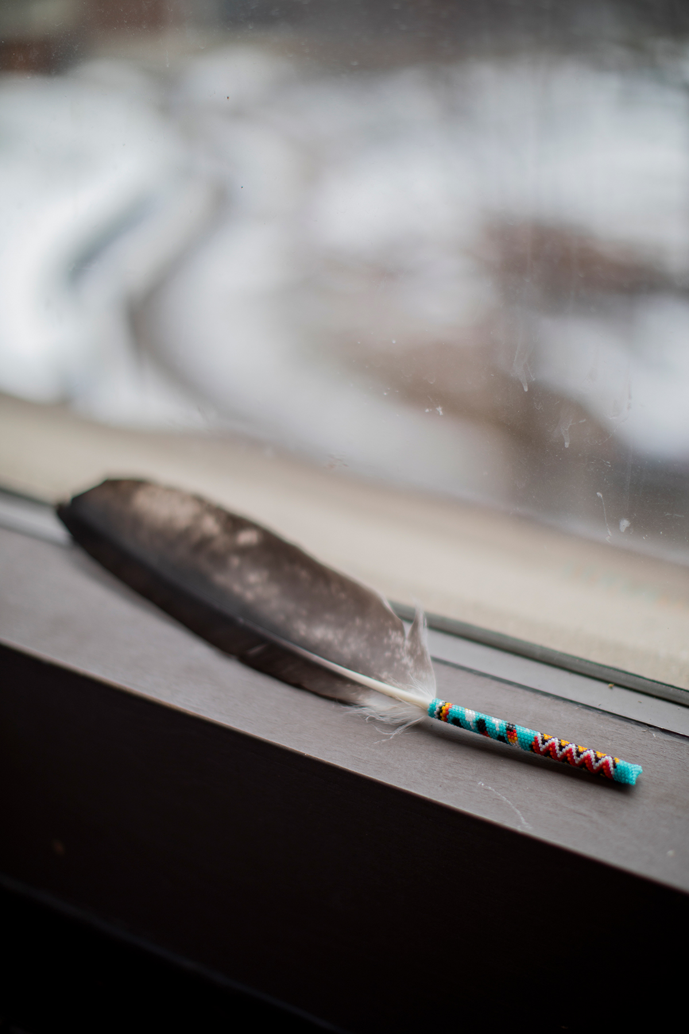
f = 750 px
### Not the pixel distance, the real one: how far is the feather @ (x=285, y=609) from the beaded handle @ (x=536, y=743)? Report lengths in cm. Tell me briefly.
Roughly 13.1cm.

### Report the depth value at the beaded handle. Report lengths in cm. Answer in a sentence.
It's 29.8cm away.

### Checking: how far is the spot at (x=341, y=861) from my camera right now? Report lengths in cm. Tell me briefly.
Around 32.2cm.

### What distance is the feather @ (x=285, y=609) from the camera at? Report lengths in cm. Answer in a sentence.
The feather @ (x=285, y=609) sits about 36.4cm away.

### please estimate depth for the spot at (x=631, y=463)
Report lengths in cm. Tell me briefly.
Looks like 32.8cm.

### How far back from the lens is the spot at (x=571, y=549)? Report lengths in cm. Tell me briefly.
Estimated at 35.3cm.

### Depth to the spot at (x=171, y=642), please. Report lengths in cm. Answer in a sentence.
Its depth is about 37.2cm.

